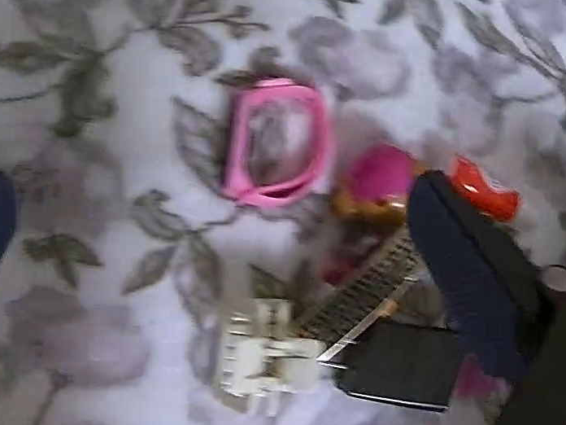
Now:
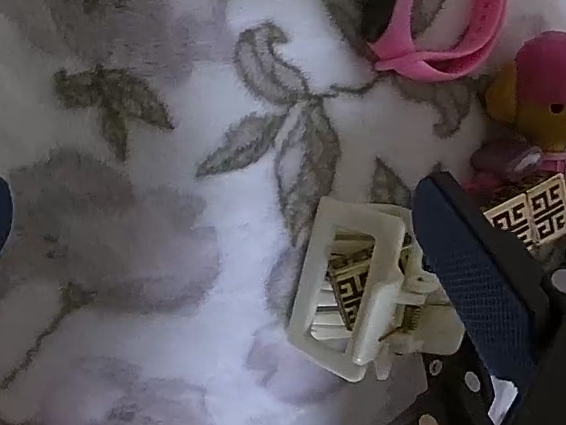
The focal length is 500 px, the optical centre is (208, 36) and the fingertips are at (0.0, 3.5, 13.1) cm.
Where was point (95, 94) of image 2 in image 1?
[50, 250]
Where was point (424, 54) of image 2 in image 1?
[265, 189]
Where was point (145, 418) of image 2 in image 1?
out of view
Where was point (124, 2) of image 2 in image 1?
[58, 192]
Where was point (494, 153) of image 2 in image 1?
[347, 243]
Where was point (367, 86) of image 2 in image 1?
[232, 218]
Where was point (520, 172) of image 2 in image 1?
[364, 254]
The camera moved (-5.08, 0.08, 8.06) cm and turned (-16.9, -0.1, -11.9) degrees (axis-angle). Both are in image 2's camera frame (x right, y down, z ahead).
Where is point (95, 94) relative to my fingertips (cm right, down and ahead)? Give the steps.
Match in image 1: (50, 250)
Lens distortion: too large to triangulate
Estimated depth ~ 14.0 cm
Right of the camera = (x - centre x) * depth / focal length = (95 - 208) * 14.0 / 500 = -3.2 cm
Down from the camera = (y - centre y) * depth / focal length = (94 - 36) * 14.0 / 500 = 1.6 cm
From the fingertips = (right, down, depth) - fingertips = (-3.2, 1.6, 14.0) - (0.0, 3.5, 13.1) = (-3.2, -1.9, 0.9) cm
Is that point where the fingertips would close? maybe
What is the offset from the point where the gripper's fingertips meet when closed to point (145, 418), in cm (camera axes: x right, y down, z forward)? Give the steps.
Match in image 1: out of view, so can't triangulate
Estimated depth ~ 12.9 cm
Right of the camera ~ -2.1 cm
Down from the camera ~ 12.6 cm
From the fingertips = (right, down, depth) - fingertips = (-2.1, 12.6, 12.9) - (0.0, 3.5, 13.1) = (-2.1, 9.1, -0.2) cm
Is that point where the fingertips would close? no
